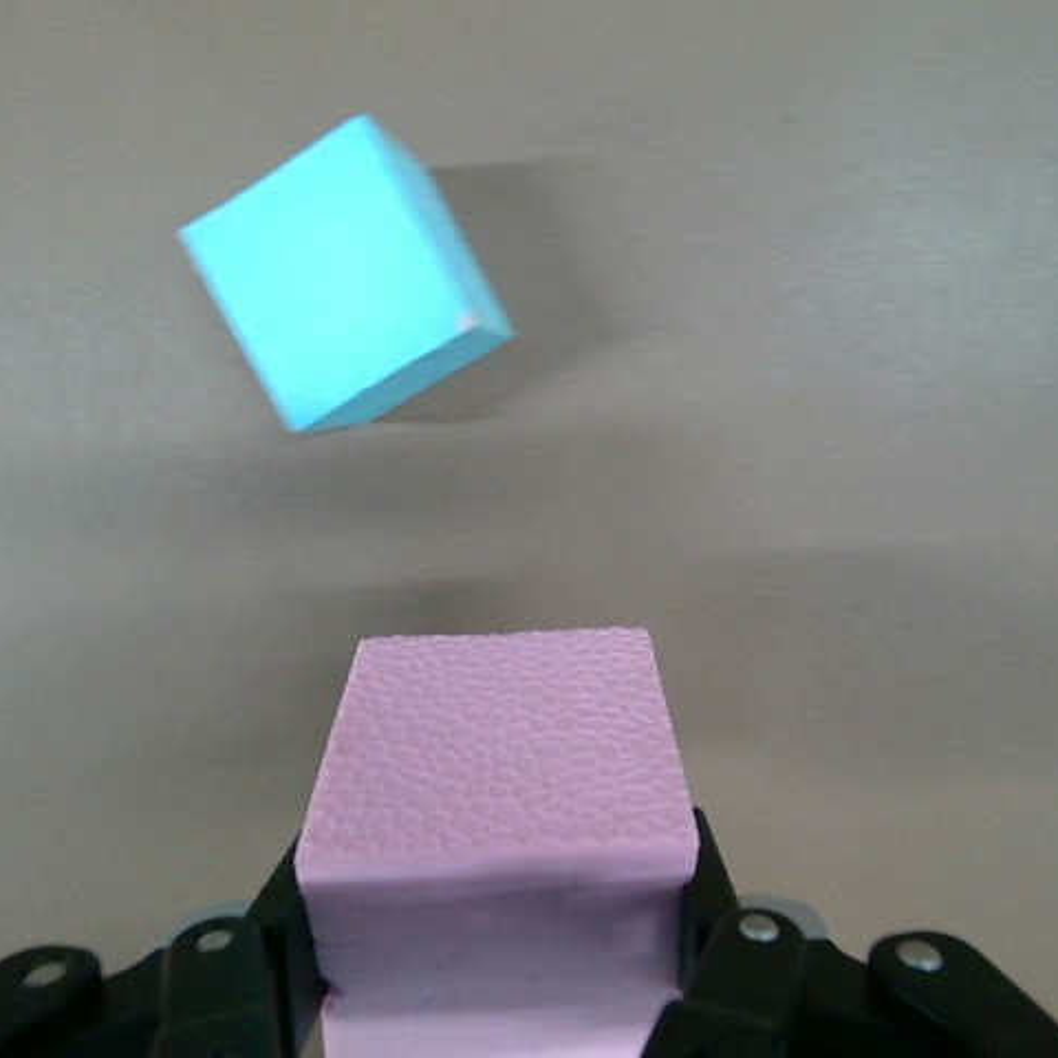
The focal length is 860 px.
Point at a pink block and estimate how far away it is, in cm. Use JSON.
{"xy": [499, 847], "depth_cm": 12.2}
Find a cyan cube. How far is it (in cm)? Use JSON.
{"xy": [342, 274], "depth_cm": 22.3}
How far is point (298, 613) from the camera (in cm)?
30.6
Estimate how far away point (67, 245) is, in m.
0.29
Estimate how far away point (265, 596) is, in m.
0.31
